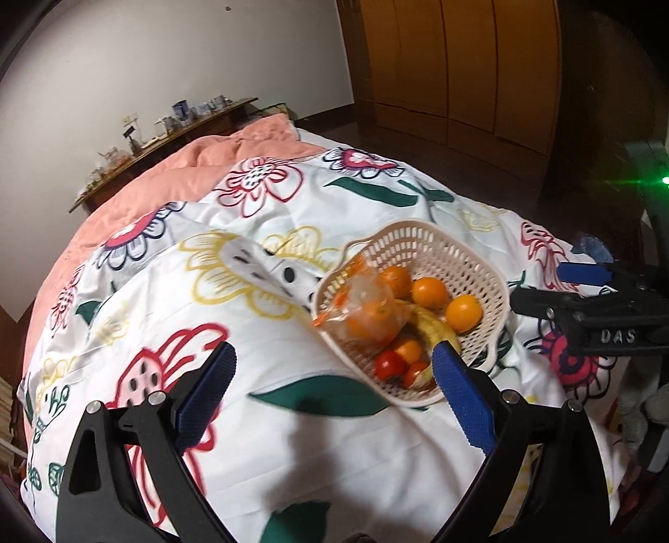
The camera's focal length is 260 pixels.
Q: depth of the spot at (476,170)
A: about 1.512 metres
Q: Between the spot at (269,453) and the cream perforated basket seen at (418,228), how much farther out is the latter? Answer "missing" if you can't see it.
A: about 0.160 metres
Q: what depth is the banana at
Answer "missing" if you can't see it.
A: about 0.237 metres
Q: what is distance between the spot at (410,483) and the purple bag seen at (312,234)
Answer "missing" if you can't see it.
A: missing
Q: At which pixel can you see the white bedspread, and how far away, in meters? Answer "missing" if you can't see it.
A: (293,439), 0.120 metres
